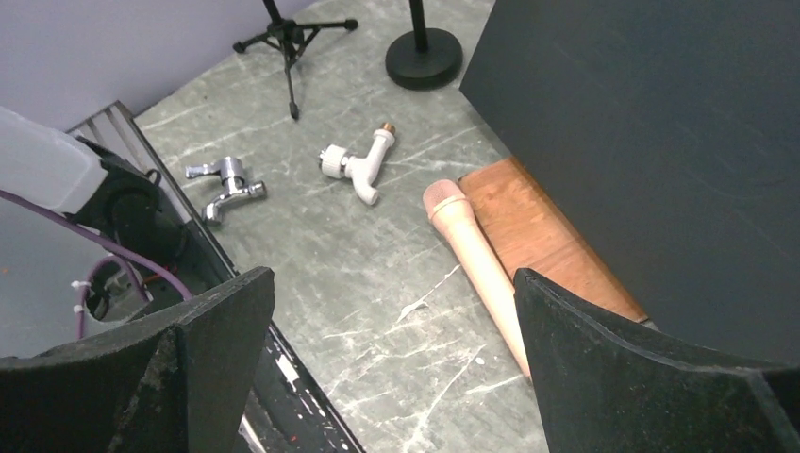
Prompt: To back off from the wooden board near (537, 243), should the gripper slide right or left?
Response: left

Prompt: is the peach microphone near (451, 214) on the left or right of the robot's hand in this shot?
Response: right

